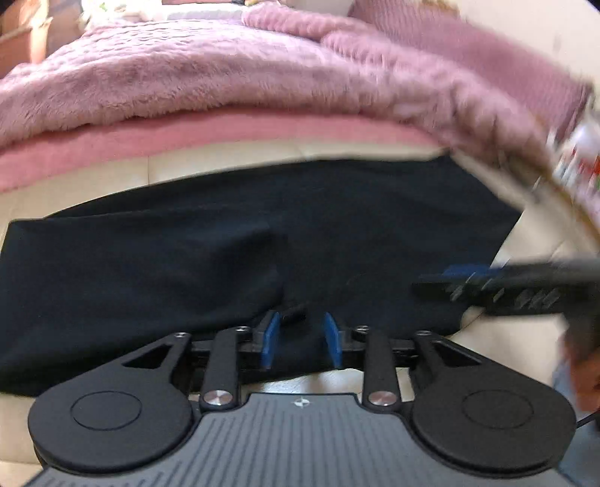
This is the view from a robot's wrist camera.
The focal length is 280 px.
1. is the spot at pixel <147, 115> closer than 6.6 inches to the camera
no
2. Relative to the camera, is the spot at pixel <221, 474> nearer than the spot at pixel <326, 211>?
yes
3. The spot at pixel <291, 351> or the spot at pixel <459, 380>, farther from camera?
the spot at pixel <291, 351>
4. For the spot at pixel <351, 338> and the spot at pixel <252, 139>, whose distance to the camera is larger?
the spot at pixel <252, 139>
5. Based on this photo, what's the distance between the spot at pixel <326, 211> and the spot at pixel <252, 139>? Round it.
about 7 inches
